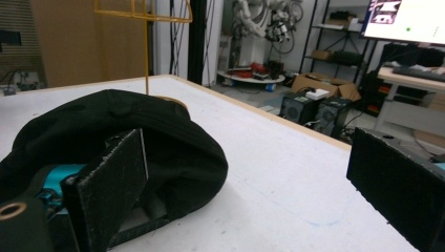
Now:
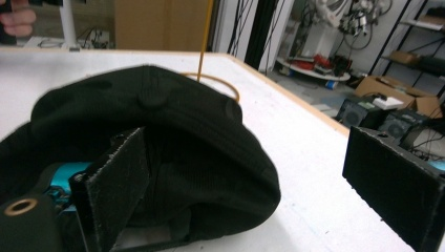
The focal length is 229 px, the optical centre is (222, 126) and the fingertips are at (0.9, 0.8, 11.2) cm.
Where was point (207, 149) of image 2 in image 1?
[167, 139]
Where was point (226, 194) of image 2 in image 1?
[187, 169]
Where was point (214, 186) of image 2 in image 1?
[177, 165]
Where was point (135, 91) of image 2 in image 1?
[106, 107]
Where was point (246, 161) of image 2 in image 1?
[197, 143]
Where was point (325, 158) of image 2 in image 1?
[266, 141]
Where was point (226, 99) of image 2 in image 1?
[174, 103]
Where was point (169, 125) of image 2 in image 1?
[136, 126]
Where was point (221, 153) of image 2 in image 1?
[178, 140]
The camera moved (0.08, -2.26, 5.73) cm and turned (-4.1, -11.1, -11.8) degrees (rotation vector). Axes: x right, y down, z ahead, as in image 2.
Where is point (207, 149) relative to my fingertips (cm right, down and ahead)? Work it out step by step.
In image 1: (167, 139)
Lens distortion: small
Without the rotation = (167, 139) rotated by (4.1, 11.1, 11.8) degrees = (212, 116)
Parallax in y = 116 - 149 = -33 px
Pixels from centre = 116 - 126 = -10 px
Depth = (focal length · move down - pixels from centre · move ahead) / parallax = (229 · (-2.26) - (-10) · 5.73) / (-33) = (-517.54 - (-57.3)) / (-33) = -460.24 / (-33) = 13.9 cm
Right of the camera = (x - centre x) · depth / focal length = (207 - 222) · 13.9 / 229 = -0.9 cm
Down from the camera = (y - centre y) · depth / focal length = (149 - 126) · 13.9 / 229 = 1.4 cm
From the fingertips = (right, down, depth) - fingertips = (-0.9, 1.4, 13.9) - (0.9, 0.8, 11.2) = (-1.8, 0.6, 2.7) cm
Is that point where the fingertips would close? no
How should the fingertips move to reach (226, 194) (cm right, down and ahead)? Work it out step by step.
In image 1: (187, 169)
Lens distortion: small
Without the rotation = (187, 169) rotated by (4.1, 11.1, 11.8) degrees = (225, 148)
Parallax in y = 148 - 194 = -46 px
Pixels from centre = 148 - 126 = 22 px
Depth = (focal length · move down - pixels from centre · move ahead) / parallax = (229 · (-2.26) - 22 · 5.73) / (-46) = (-517.54 - 126.06) / (-46) = -643.6 / (-46) = 14.0 cm
Right of the camera = (x - centre x) · depth / focal length = (226 - 222) · 14.0 / 229 = 0.2 cm
Down from the camera = (y - centre y) · depth / focal length = (194 - 126) · 14.0 / 229 = 4.2 cm
From the fingertips = (right, down, depth) - fingertips = (0.2, 4.2, 14.0) - (0.9, 0.8, 11.2) = (-0.7, 3.4, 2.8) cm
Is that point where the fingertips would close? no
